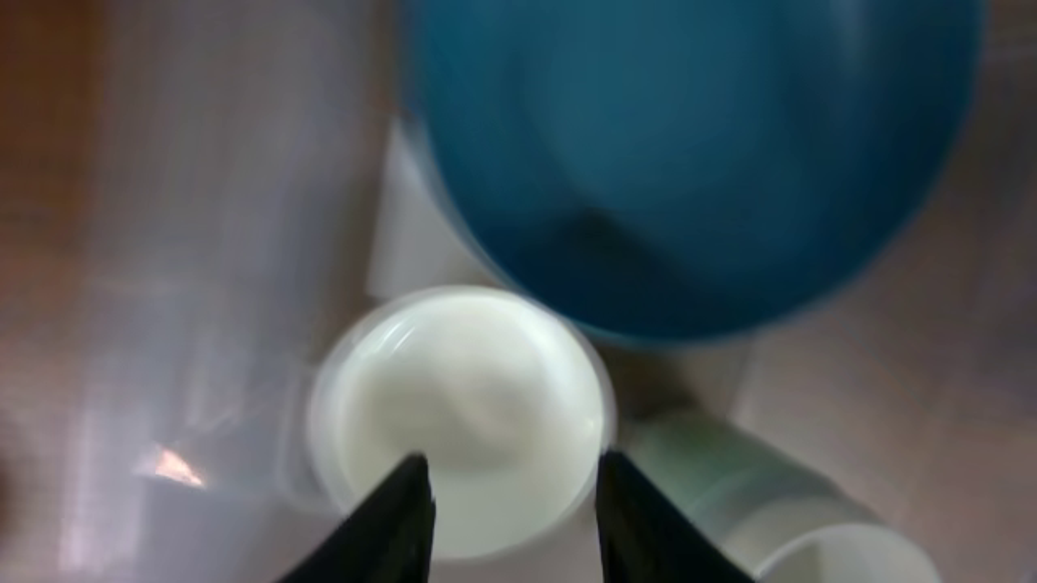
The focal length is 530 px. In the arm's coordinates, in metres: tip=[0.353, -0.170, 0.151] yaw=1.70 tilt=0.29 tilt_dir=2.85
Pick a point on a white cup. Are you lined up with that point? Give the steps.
White cup: at (462, 381)
Going straight down, the gripper lands at: (477, 300)
Offset right in the image ≈ -0.007 m
Offset up in the image ≈ -0.041 m
Image right, in the arm's axes = (cos(yaw), sin(yaw)) = (cos(1.70), sin(1.70)) = (-0.129, 0.992)
Image up, in the arm's axes = (-sin(yaw), cos(yaw)) = (-0.992, -0.129)
Move = offset right × image right + offset up × image up = -0.007 × (-0.129, 0.992) + (-0.041) × (-0.992, -0.129) = (0.042, -0.002) m
Goal = tip + move = (0.353, -0.170) + (0.042, -0.002) = (0.395, -0.172) m
Distance to move = √(0.042² + (-0.002)²) = 0.042 m
Lined up (within 0.02 m)? 0.042 ≥ 0.02, so no
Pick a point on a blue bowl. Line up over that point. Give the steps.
Blue bowl: at (689, 144)
Going straight down, the gripper lands at: (477, 300)
Offset right in the image ≈ 0.092 m
Offset up in the image ≈ 0.072 m
Image right, in the arm's axes = (cos(yaw), sin(yaw)) = (cos(1.70), sin(1.70)) = (-0.129, 0.992)
Image up, in the arm's axes = (-sin(yaw), cos(yaw)) = (-0.992, -0.129)
Move = offset right × image right + offset up × image up = 0.092 × (-0.129, 0.992) + 0.072 × (-0.992, -0.129) = (-0.083, 0.082) m
Goal = tip + move = (0.353, -0.170) + (-0.083, 0.082) = (0.270, -0.088) m
Distance to move = √((-0.083)² + 0.082²) = 0.117 m
Already lined up (within 0.02 m)? 0.117 ≥ 0.02, so no
